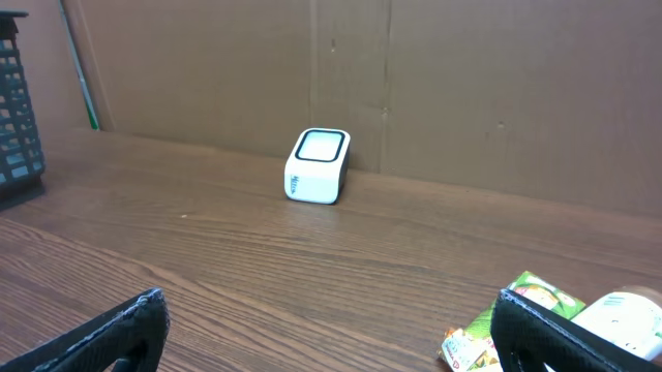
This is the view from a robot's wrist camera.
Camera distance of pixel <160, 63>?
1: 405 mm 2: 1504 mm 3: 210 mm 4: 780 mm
4
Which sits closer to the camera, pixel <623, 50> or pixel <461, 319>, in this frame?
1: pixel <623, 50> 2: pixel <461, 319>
2
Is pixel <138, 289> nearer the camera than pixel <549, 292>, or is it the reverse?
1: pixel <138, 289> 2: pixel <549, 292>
2
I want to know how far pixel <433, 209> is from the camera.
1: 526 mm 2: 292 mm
1
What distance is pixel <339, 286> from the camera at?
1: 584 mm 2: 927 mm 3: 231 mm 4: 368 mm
4
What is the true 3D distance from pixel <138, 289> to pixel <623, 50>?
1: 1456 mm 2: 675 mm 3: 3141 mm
2
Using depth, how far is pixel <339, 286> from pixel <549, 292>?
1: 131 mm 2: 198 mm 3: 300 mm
2
